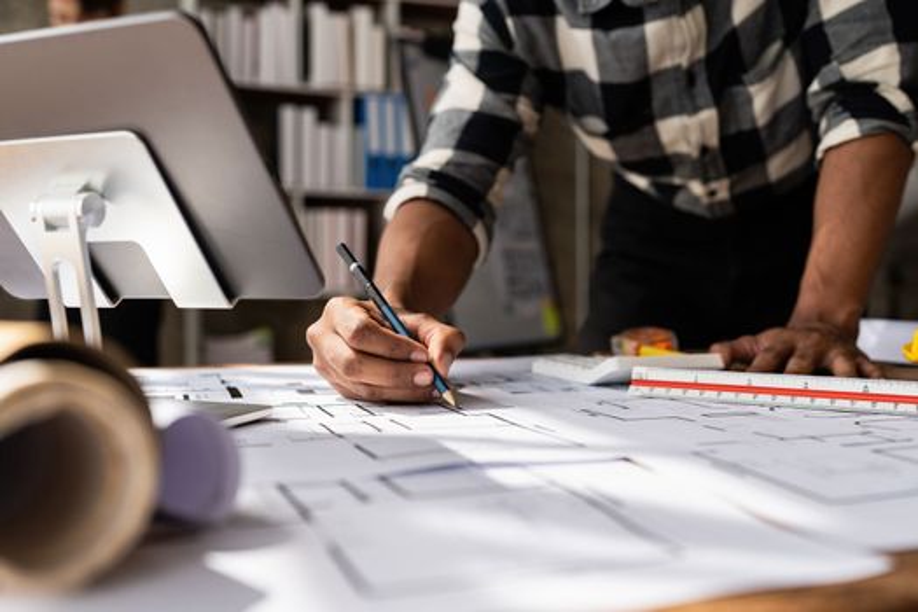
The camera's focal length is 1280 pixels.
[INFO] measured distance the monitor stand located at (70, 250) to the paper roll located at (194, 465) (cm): 31
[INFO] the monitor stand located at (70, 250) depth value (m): 0.90
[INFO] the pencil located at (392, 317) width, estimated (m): 0.01
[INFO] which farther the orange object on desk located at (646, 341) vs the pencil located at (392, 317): orange object on desk
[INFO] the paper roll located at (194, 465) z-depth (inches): 26
